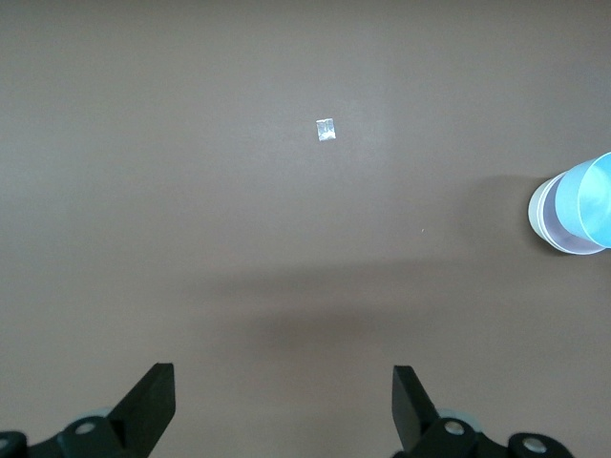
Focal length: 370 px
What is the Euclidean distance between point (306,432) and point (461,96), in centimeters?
approx 57.3 centimeters
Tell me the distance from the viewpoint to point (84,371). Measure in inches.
23.6 inches from the camera.
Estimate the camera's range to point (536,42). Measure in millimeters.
About 515 millimeters from the camera.
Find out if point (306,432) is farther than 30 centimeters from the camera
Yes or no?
yes
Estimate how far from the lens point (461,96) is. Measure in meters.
Roughly 0.528 meters.
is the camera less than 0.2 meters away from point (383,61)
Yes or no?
no
